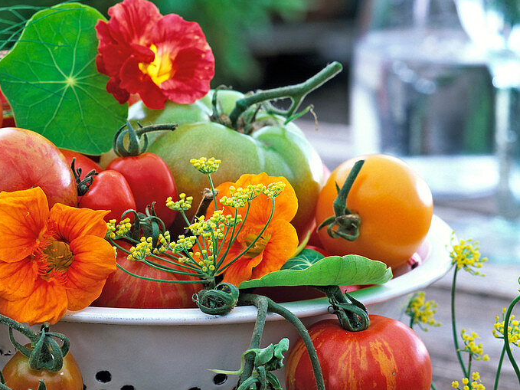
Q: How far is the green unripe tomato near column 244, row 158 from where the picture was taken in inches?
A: It's about 24.7 inches away.
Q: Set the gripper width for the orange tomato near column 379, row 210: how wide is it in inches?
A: 2.1 inches or so.
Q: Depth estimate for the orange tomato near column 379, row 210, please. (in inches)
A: 24.0 inches, roughly.
